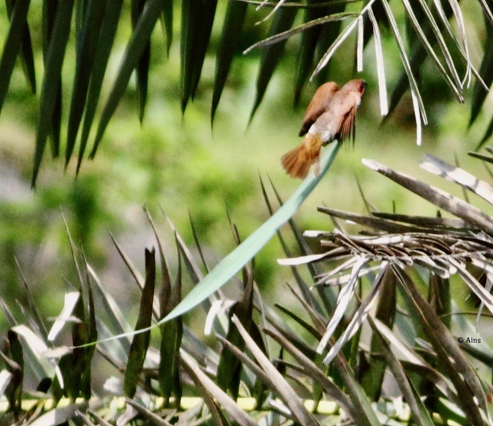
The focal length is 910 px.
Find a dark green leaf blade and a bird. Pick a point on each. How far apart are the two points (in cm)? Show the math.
Dark green leaf blade: at (171, 337), depth: about 76.7 cm
Bird: at (324, 124), depth: about 81.0 cm
Gap across the image: about 22.7 cm
Depth gap = 81.0 - 76.7 = 4.3 cm
Distance = sqrt(gap across the image^2 + depth gap^2) = sqrt(22.7^2 + 4.3^2) = 23.1 cm
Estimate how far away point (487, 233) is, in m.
0.681
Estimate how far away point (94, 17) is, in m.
0.857
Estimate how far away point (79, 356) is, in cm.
79.0
